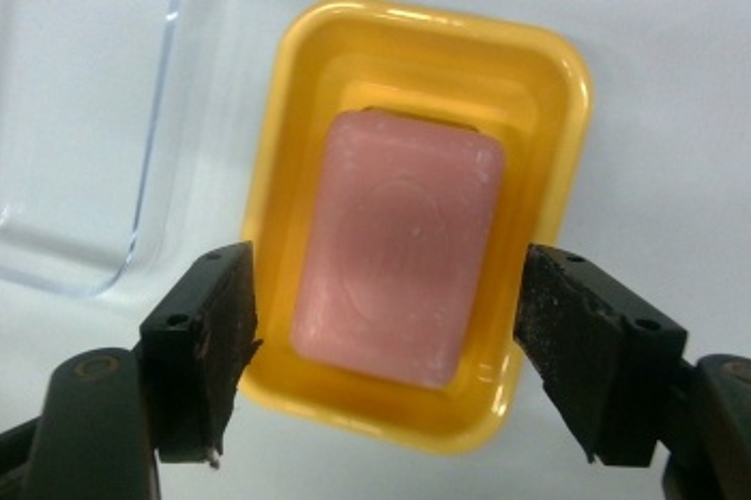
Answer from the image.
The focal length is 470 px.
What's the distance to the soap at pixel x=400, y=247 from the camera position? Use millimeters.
135 mm
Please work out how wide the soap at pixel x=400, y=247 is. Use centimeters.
5 cm
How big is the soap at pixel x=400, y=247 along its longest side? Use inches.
3 in
